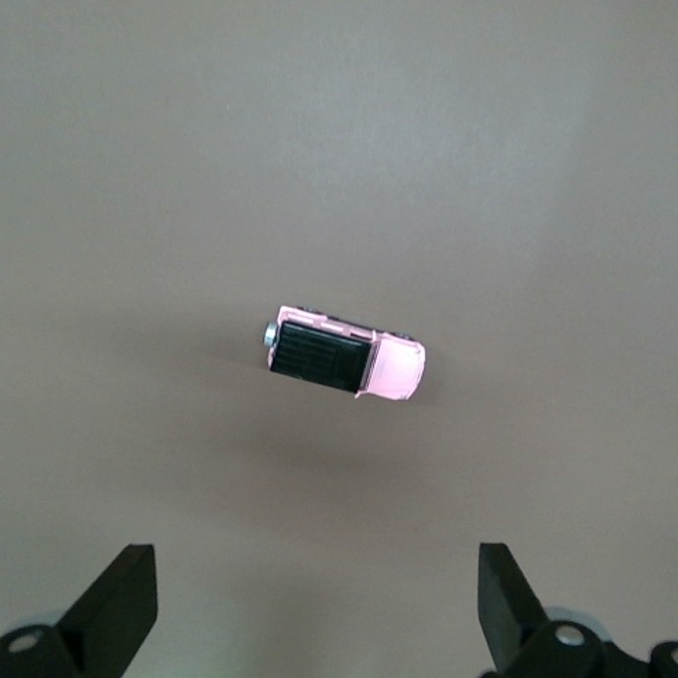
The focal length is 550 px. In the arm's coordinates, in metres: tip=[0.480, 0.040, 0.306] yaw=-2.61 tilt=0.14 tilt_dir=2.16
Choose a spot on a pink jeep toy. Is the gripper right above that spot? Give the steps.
Pink jeep toy: at (315, 346)
Going straight down, the gripper lands at: (337, 346)
Gap right in the image ≈ -0.017 m
Gap up in the image ≈ -0.001 m
Image right, in the arm's axes = (cos(yaw), sin(yaw)) = (cos(-2.61), sin(-2.61)) = (-0.862, -0.507)
Image up, in the arm's axes = (-sin(yaw), cos(yaw)) = (0.507, -0.862)
Move = gap right × image right + gap up × image up = -0.017 × (-0.862, -0.507) + (-0.001) × (0.507, -0.862) = (0.014, 0.009) m
Goal = tip + move = (0.480, 0.040) + (0.014, 0.009) = (0.494, 0.049) m
Distance to move = √(0.014² + 0.009²) = 0.017 m
Lined up (within 0.02 m)? 0.017 < 0.02, so yes
